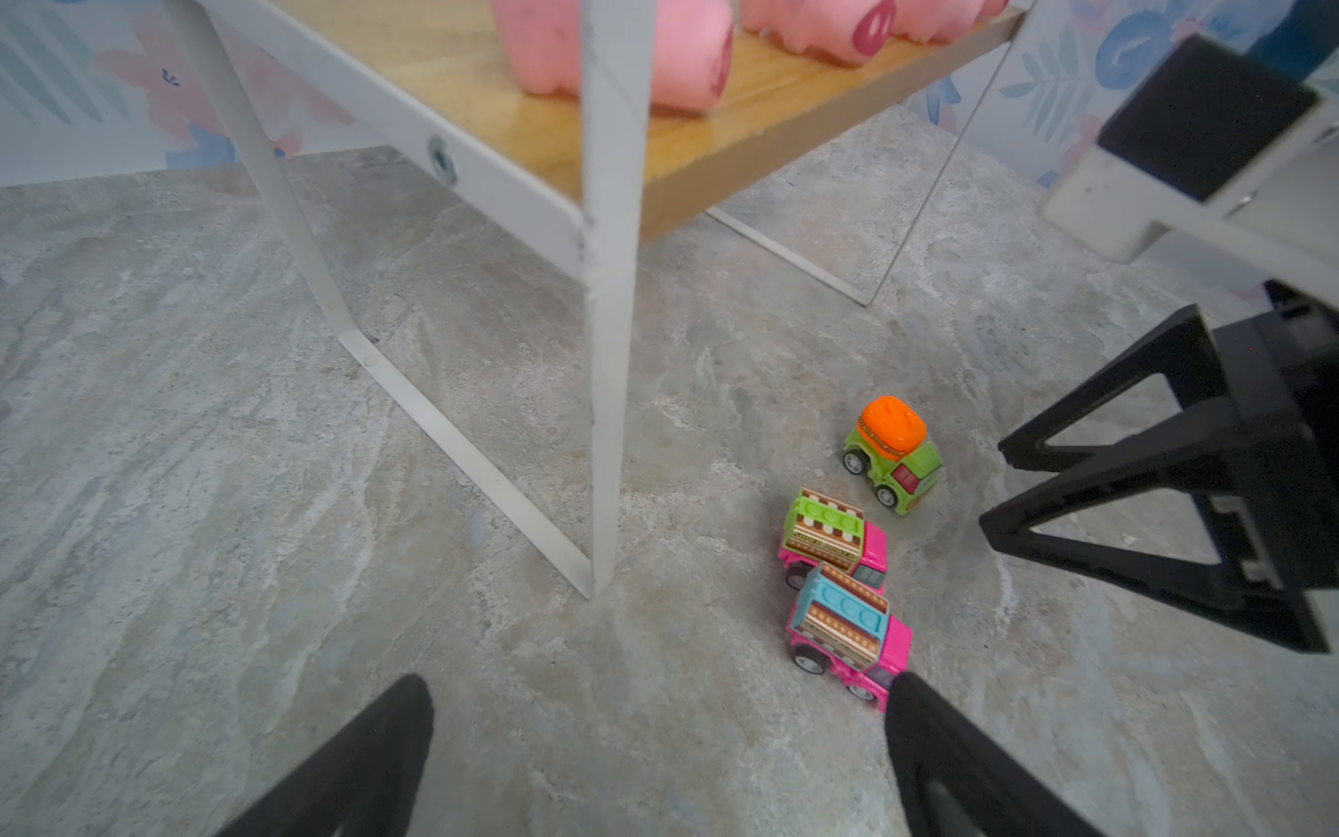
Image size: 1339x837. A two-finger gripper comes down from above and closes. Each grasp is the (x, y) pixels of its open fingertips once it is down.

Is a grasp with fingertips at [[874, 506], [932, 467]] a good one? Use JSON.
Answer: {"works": true}

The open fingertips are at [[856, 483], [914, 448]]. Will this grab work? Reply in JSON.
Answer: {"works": true}

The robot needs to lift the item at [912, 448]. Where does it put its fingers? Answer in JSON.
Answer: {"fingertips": [[849, 421], [931, 510]]}

